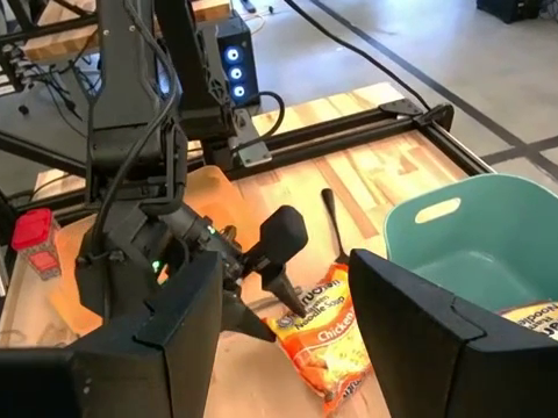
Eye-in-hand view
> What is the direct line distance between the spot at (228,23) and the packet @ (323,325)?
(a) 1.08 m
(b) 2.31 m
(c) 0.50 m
b
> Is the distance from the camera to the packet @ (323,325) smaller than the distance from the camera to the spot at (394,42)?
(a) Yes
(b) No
a
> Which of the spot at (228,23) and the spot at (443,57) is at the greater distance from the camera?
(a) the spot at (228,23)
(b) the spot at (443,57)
b
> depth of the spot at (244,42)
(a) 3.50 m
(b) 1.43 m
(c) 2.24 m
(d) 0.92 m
c
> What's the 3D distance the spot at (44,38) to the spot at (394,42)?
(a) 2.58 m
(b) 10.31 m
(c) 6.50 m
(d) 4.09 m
a
